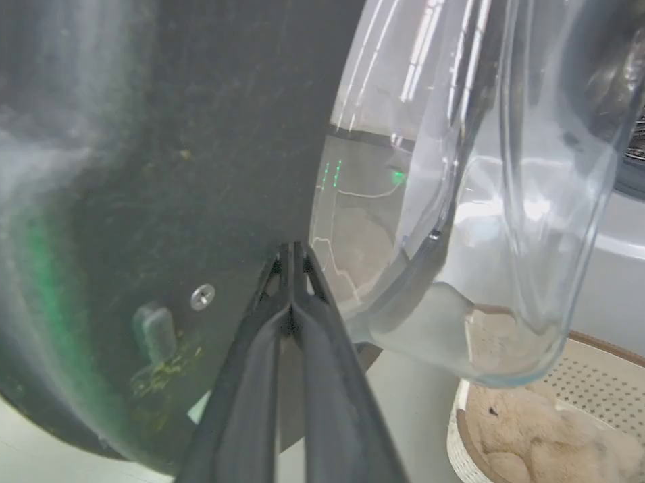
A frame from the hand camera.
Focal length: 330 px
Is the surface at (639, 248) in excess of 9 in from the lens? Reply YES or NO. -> YES.
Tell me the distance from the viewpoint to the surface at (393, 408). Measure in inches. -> 21.9
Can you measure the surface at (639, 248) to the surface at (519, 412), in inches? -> 10.9
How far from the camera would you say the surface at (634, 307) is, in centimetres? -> 50.9
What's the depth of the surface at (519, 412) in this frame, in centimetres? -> 43.7
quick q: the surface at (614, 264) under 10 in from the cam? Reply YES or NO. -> NO.
